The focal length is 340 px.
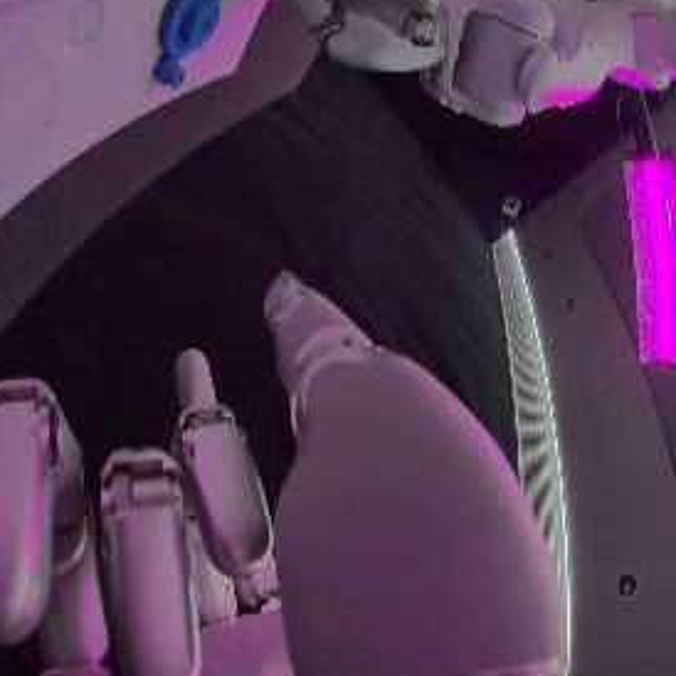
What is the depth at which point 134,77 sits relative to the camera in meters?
0.201

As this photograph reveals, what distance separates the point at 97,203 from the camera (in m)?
0.263

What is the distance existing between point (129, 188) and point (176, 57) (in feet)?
0.484

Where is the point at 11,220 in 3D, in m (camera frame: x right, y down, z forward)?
(-0.217, -0.078, 0.157)

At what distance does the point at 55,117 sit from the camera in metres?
0.146

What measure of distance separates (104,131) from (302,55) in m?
0.496

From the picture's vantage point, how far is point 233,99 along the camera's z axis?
0.434 meters

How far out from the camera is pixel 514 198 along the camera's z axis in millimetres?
2692

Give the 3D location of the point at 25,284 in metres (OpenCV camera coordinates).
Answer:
(-0.259, -0.050, 0.205)

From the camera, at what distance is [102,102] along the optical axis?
0.183 meters

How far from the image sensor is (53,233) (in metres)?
0.215

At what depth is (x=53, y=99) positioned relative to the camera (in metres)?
0.136

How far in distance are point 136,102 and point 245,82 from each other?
0.252 metres

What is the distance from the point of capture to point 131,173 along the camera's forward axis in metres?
0.299

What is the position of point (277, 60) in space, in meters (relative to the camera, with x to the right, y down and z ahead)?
(-0.085, -0.366, 0.484)
